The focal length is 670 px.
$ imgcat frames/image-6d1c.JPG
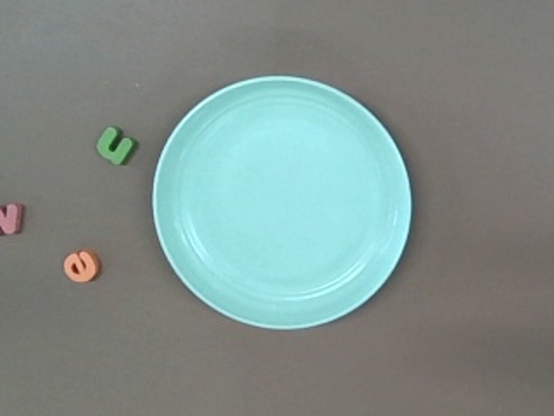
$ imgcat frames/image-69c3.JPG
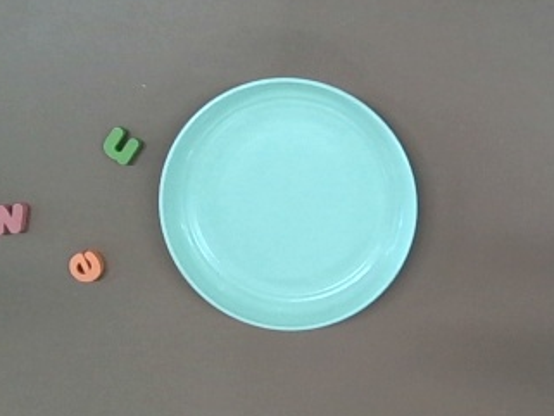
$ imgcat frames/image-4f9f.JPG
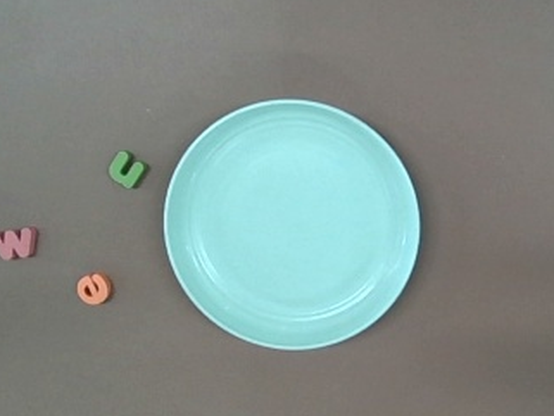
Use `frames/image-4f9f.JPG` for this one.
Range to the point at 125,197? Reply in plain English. 22.3 inches, roughly.
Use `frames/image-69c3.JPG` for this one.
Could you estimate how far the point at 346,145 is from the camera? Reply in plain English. The camera is 20.6 inches from the point at 346,145.
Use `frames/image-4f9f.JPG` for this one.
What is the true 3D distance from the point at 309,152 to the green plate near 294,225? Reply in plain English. 2.4 inches
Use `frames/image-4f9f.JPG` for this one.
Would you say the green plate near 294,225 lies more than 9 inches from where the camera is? Yes.
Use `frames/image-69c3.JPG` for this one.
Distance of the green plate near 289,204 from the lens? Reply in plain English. It's about 21.3 inches away.
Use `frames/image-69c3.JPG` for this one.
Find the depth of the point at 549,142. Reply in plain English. About 20.1 inches.
